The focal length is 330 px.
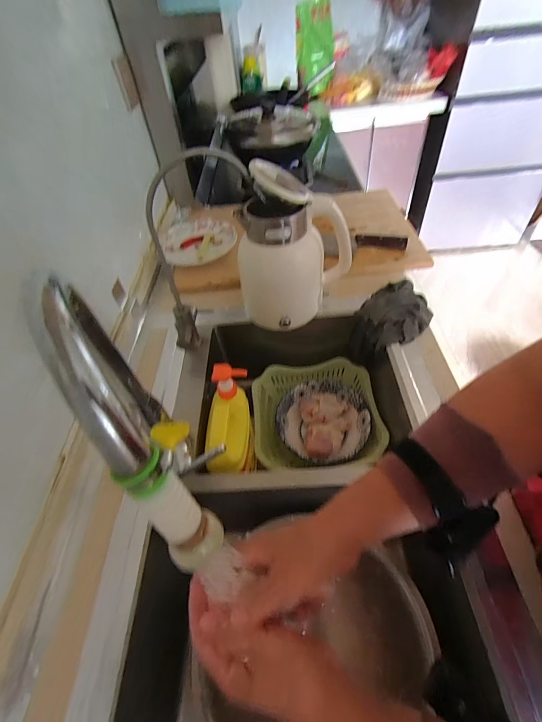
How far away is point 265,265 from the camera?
57.8 centimetres

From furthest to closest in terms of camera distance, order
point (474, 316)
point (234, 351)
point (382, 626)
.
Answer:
point (474, 316)
point (234, 351)
point (382, 626)

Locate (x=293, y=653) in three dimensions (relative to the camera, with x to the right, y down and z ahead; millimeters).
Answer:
(18, 231, 264)

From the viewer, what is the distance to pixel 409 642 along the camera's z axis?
41.2cm

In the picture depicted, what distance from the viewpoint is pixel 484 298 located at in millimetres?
1853

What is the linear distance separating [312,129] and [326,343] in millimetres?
685

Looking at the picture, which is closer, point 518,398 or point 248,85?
point 518,398

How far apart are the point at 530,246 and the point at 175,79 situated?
201.8 cm

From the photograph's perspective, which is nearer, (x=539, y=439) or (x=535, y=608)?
(x=539, y=439)

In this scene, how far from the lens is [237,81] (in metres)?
1.40

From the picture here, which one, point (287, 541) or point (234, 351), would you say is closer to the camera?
point (287, 541)

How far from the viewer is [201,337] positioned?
26.64 inches

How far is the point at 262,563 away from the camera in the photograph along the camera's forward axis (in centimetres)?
31.2

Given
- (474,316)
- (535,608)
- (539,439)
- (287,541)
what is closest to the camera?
(539,439)

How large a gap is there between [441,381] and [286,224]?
360 mm

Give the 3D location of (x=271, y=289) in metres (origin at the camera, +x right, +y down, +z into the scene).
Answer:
(0.001, -0.130, 0.606)

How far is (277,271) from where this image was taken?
58.7 centimetres

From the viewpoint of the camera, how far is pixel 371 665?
393mm

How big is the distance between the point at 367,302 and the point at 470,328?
143.7 centimetres

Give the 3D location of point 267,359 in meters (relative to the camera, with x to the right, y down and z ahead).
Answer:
(-0.007, -0.004, 0.784)

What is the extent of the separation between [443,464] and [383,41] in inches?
84.46

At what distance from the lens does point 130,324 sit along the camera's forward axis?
672 millimetres

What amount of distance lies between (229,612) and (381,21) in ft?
7.41
